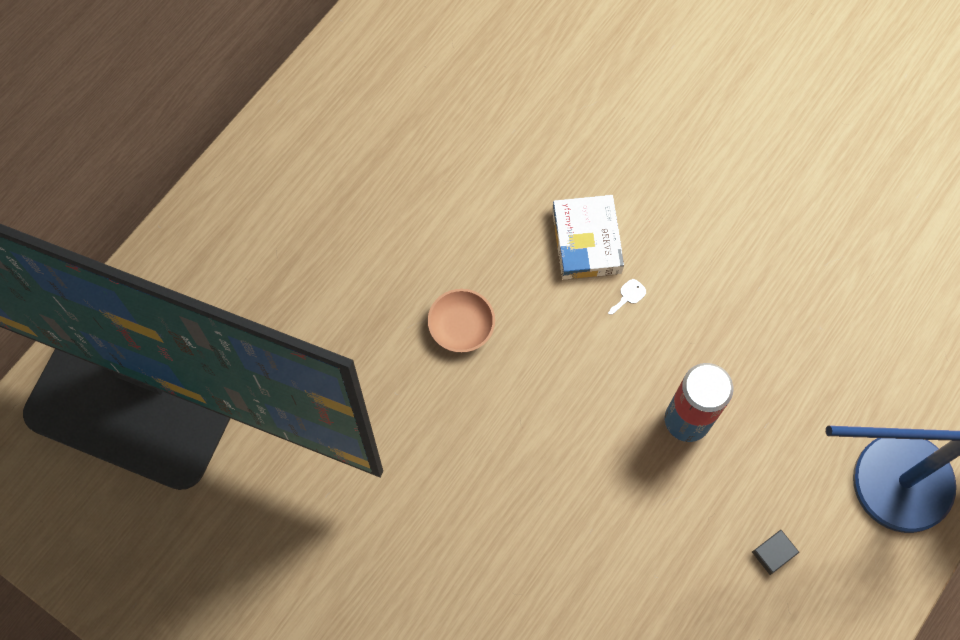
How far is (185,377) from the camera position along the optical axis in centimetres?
123.4

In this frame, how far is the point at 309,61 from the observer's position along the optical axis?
1.589m

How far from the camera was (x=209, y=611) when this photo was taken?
136.0 cm

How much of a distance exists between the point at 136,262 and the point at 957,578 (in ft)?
4.506

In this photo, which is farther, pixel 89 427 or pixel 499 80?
pixel 499 80

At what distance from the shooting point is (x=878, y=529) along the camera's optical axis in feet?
4.583

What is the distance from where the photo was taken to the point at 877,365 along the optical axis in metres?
1.461

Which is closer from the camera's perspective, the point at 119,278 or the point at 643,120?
the point at 119,278

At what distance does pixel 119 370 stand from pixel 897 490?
0.853 meters

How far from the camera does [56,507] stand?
1396 millimetres

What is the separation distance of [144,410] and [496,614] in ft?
1.488

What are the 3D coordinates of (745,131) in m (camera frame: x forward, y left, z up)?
(1.562, -0.327, 0.232)

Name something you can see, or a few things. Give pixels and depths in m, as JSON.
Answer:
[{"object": "block", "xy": [775, 552], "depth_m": 1.371}, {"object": "box", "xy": [587, 237], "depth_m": 1.482}]

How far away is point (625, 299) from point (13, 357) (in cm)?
116.4

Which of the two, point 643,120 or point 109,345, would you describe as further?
point 643,120

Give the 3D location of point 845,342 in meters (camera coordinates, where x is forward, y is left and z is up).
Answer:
(1.470, -0.424, -0.026)

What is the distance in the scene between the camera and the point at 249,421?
1315 mm

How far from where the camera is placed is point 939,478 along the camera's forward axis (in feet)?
4.602
